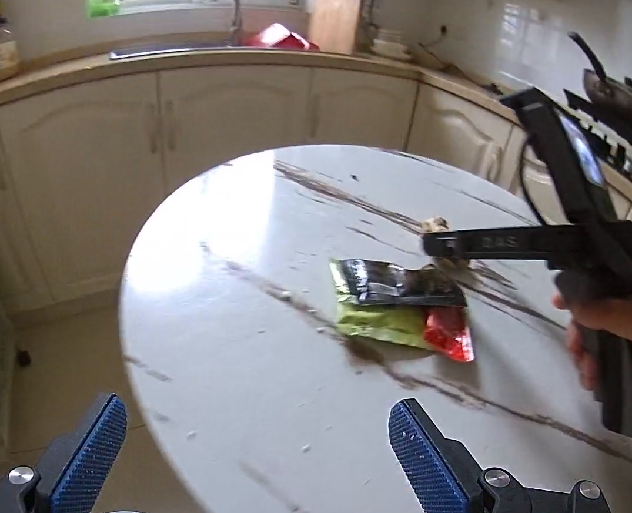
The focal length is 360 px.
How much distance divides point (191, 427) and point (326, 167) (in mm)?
360

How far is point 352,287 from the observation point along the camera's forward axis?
0.828 ft

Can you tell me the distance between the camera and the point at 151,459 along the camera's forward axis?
711 millimetres

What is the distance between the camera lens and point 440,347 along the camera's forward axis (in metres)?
0.238

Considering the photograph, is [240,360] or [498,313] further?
[498,313]

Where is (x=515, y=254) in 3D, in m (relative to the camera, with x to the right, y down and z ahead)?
(0.126, -0.005, 0.209)

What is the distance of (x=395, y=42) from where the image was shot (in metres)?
1.430

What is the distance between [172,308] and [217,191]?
173mm

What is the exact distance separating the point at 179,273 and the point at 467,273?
0.248 meters

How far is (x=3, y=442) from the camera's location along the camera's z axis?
536 mm

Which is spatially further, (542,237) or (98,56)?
(98,56)

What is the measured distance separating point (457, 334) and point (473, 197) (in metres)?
0.294

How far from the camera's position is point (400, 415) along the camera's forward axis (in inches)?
4.28

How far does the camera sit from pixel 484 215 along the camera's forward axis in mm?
434

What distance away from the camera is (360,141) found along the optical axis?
1.183 meters

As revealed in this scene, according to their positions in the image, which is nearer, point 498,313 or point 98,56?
point 498,313

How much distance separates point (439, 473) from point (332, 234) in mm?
265

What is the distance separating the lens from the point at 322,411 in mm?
191

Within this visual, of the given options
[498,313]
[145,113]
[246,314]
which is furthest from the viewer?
[145,113]

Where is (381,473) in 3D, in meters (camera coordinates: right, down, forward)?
(0.038, 0.109, 0.166)

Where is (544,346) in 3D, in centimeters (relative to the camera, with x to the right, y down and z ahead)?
(19.6, 6.7, 26.3)

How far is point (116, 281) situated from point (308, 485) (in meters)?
1.058

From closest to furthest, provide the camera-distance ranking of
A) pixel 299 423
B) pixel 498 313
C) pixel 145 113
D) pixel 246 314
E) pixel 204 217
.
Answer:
pixel 299 423, pixel 246 314, pixel 498 313, pixel 204 217, pixel 145 113
